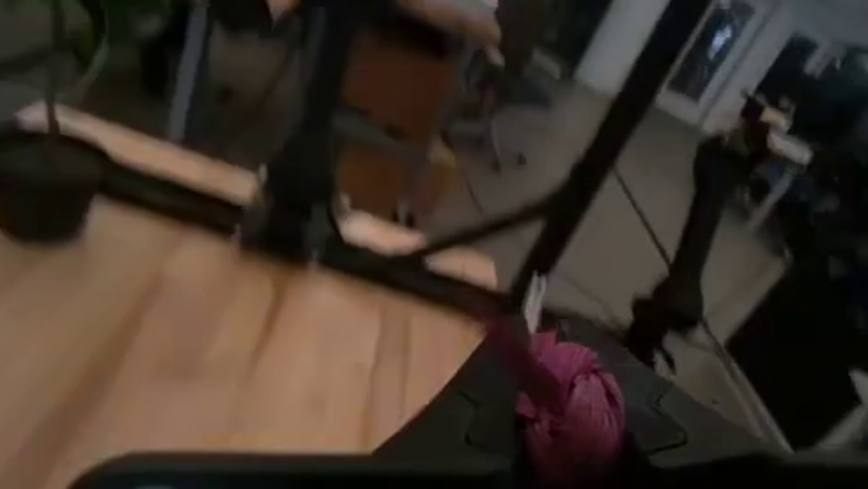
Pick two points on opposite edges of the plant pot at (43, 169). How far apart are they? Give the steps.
True size ≈ 12.0 cm
Edge pixels: (24, 239), (48, 136)
Apparent size = √((48 - 24)² + (239 - 136)²) = 106 px
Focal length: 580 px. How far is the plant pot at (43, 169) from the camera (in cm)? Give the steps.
Distance = focal length × true size / apparent size = 580 × 12.0 / 106 = 65.7 cm
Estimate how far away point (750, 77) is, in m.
5.58
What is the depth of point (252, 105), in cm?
314.6
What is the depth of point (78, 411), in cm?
51.8
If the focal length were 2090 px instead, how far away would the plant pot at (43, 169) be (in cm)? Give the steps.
Distance = focal length × true size / apparent size = 2090 × 12.0 / 106 = 236.6 cm
